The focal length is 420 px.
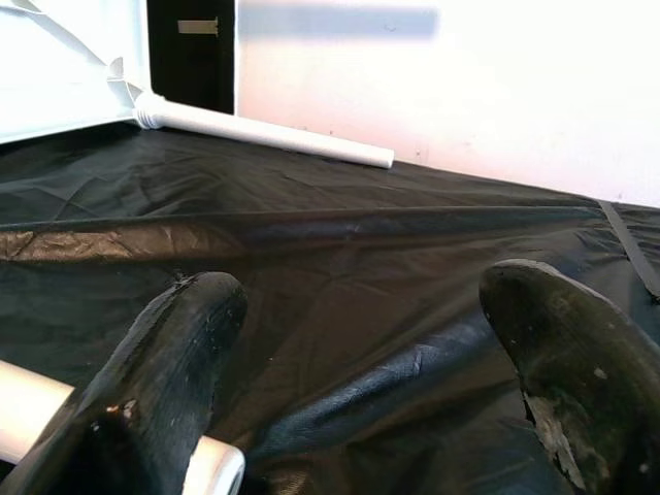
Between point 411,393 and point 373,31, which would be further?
point 373,31

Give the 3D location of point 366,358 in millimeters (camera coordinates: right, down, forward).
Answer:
(17, 60, 210)

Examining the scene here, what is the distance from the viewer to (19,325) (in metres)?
0.21

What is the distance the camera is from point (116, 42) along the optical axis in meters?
0.54

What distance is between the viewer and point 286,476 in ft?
0.48

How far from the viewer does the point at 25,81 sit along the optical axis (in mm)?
438

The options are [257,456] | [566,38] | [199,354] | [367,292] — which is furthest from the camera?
[566,38]

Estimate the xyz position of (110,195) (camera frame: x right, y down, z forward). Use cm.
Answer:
(-18.9, -3.8, 35.0)

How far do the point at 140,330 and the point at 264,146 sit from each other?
0.51 metres

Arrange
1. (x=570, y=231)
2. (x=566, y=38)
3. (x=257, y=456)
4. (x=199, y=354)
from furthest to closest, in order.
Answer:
1. (x=566, y=38)
2. (x=570, y=231)
3. (x=257, y=456)
4. (x=199, y=354)

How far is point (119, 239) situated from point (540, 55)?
61.8 cm

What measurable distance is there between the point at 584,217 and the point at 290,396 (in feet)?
1.33

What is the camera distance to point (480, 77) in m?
0.64

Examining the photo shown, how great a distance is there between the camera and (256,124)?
0.54 m

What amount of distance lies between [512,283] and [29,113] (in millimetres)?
535

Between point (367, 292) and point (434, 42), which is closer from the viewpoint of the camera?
point (367, 292)

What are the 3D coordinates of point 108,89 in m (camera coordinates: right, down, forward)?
(-0.298, -0.200, 0.548)

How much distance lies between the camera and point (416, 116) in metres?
0.68

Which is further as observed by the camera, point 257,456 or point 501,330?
point 257,456

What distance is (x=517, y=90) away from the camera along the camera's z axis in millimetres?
627

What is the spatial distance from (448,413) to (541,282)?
0.12 meters

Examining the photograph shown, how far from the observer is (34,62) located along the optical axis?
444mm

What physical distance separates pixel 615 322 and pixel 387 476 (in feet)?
0.37
